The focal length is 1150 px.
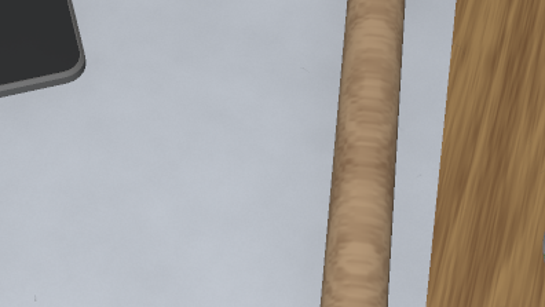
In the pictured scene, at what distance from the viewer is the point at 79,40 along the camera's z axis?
19.16 inches

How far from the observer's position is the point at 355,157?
447 millimetres

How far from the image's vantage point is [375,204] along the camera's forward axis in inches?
17.25

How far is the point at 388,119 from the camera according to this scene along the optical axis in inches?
18.02
